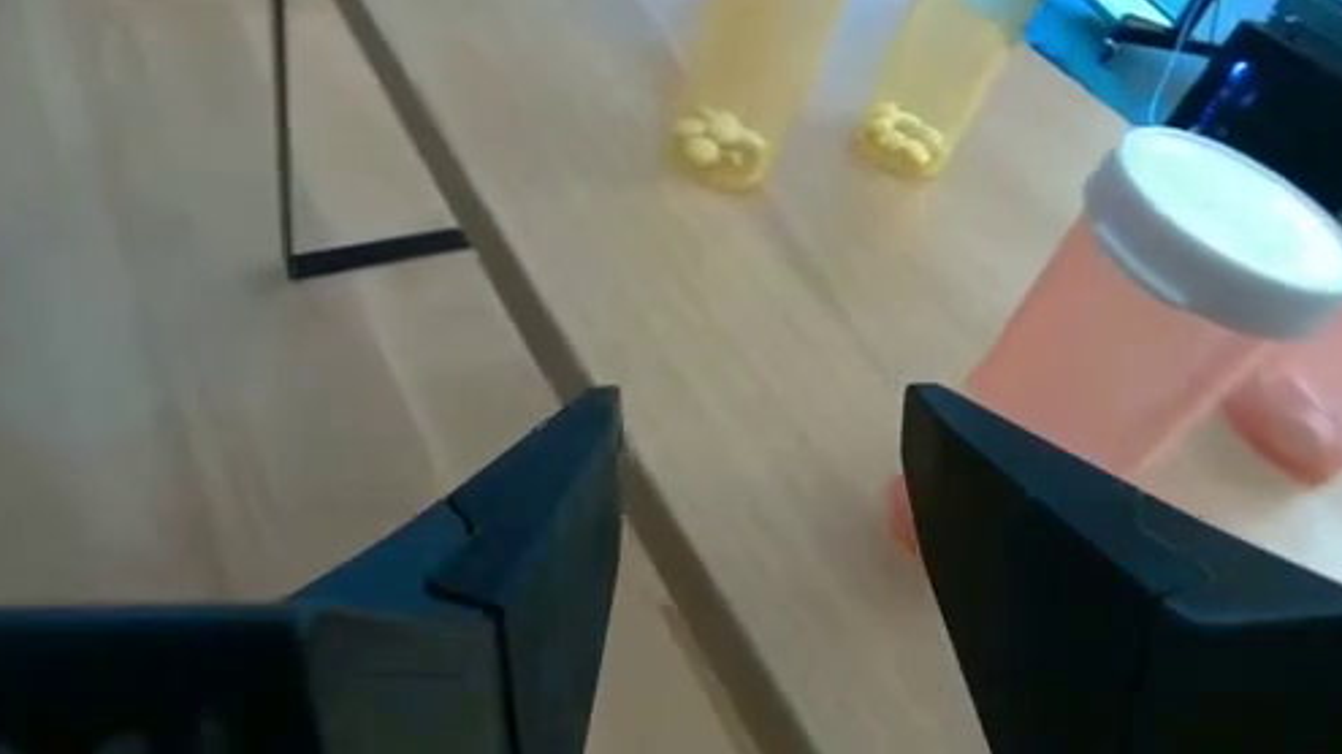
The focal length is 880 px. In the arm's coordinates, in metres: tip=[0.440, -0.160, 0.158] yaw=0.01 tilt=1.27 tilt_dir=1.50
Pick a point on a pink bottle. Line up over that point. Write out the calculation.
Pink bottle: pixel (1159, 356)
Where the gripper would land: (738, 506)
Offset right in the picture ≈ 0.030 m
Offset up in the picture ≈ -0.010 m, ignoring height (the point only appears above the landing spot because of the viewpoint)
Picture right, in the arm's axes = (cos(yaw), sin(yaw)) = (cos(0.01), sin(0.01)) = (1.000, 0.010)
Picture up, in the arm's axes = (-sin(yaw), cos(yaw)) = (-0.010, 1.000)
Move = offset right × picture right + offset up × picture up = 0.030 × (1.000, 0.010) + (-0.010) × (-0.010, 1.000) = (0.030, -0.010) m
New position = tip + move = (0.440, -0.160) + (0.030, -0.010) = (0.470, -0.170) m
Distance to move = √(0.030² + (-0.010)²) = 0.032 m
Already lined up (within 0.02 m)? 0.032 ≥ 0.02, so no
